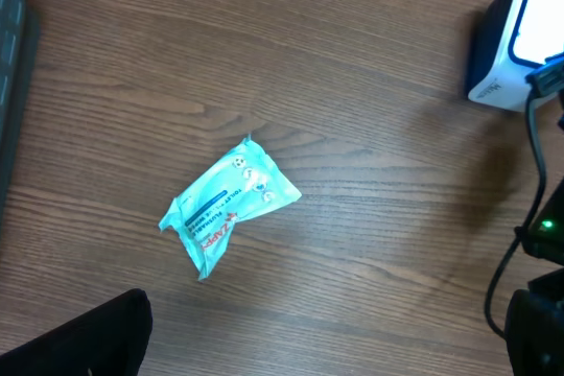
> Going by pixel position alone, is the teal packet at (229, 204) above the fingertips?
yes
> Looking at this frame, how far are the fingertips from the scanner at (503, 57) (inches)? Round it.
approx. 14 in
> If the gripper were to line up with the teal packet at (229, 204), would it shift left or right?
left
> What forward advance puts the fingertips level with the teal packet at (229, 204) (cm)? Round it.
approx. 22 cm
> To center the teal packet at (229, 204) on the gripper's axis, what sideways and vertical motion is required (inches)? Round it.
left by 3 in, down by 3 in
